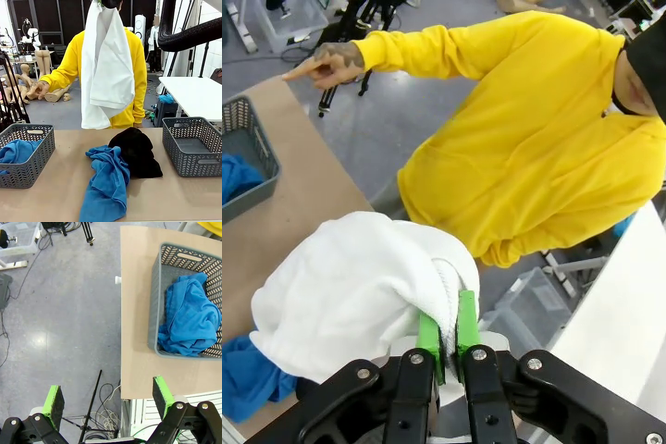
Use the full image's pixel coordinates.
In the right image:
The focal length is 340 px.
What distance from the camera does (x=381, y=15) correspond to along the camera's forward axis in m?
1.302

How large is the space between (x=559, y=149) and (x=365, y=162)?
4.483ft

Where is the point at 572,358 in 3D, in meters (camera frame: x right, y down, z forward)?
(0.424, 0.457, 1.006)

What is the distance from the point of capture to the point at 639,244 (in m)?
1.374

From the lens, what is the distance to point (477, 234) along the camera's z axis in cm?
85.6

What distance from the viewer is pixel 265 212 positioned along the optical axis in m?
0.693

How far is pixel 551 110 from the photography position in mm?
600

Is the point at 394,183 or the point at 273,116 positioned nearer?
the point at 273,116

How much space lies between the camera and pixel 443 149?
0.814 meters

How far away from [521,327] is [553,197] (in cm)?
138.4

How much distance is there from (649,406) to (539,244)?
4.818 ft

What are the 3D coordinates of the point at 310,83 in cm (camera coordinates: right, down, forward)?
(-79.6, -81.8, 176.4)

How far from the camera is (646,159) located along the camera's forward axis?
54.8 centimetres

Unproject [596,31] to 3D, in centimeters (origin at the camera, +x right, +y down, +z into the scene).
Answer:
(28.4, -37.0, 52.5)

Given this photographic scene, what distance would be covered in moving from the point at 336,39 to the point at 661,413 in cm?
265.8

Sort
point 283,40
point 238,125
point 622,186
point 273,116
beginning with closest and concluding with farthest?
point 622,186 → point 238,125 → point 273,116 → point 283,40

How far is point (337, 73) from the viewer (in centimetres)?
54.4

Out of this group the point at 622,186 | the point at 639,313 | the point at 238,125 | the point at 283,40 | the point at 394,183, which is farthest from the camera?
the point at 283,40

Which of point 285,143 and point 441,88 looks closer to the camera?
point 285,143

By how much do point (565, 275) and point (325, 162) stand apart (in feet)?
6.365

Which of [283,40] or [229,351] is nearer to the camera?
[229,351]

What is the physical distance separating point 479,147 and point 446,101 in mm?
1616

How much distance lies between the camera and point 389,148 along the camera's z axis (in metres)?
1.902
